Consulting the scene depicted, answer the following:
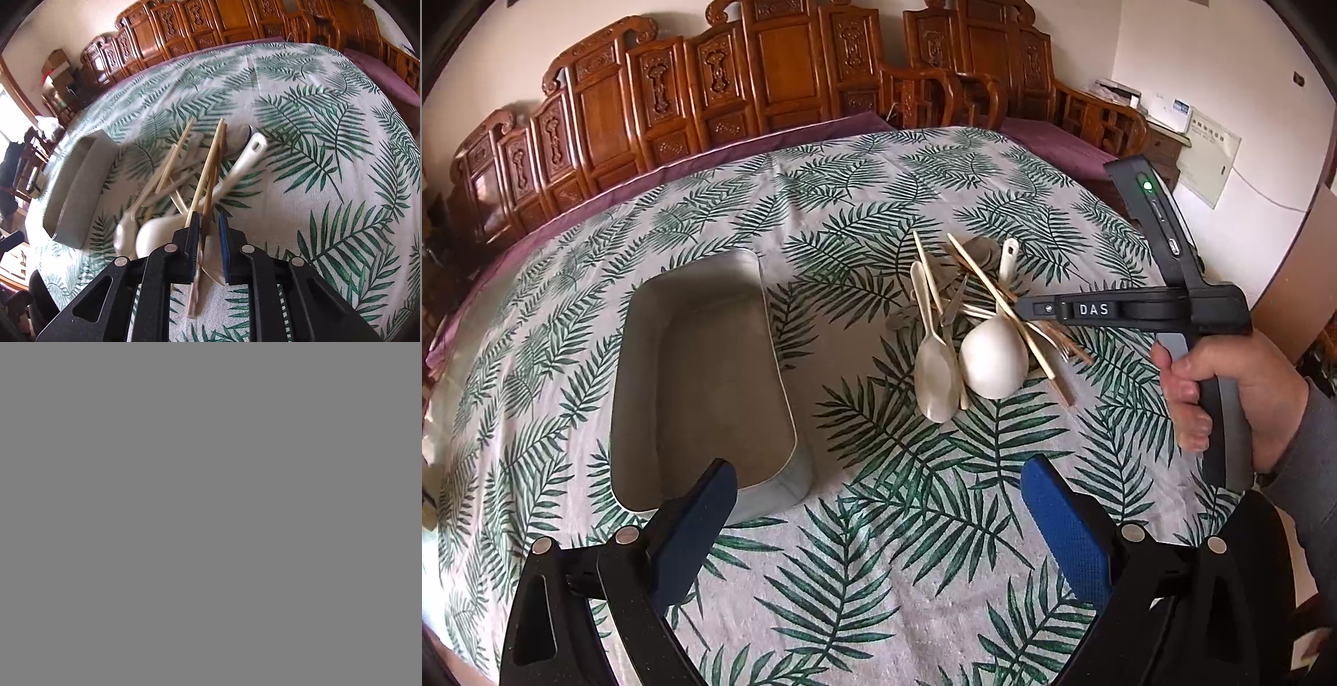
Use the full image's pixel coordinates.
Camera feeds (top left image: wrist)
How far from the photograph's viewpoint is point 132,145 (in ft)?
0.837

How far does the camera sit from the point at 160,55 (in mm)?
988

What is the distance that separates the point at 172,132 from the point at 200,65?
0.906ft

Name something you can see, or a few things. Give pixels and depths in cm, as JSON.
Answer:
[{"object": "ladle", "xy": [236, 168], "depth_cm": 14.8}, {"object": "chopstick", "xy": [207, 167], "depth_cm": 15.9}]

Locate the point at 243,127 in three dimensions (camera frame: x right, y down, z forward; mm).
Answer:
(43, -62, 190)

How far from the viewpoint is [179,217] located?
137 mm

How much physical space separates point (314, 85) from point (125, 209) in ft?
1.158

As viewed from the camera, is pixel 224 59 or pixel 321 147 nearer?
pixel 321 147

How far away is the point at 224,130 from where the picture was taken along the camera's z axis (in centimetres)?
19.0

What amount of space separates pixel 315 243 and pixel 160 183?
0.165 metres

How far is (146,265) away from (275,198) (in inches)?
4.66

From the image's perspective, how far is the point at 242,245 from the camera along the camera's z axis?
0.263 ft

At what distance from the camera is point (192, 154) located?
19.5 cm

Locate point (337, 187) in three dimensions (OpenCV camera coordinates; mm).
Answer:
(124, 10, 119)

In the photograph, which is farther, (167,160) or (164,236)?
(167,160)

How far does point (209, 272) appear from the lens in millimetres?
121

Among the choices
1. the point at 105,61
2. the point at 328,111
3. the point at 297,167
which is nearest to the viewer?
the point at 297,167

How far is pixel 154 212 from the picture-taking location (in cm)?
17.1
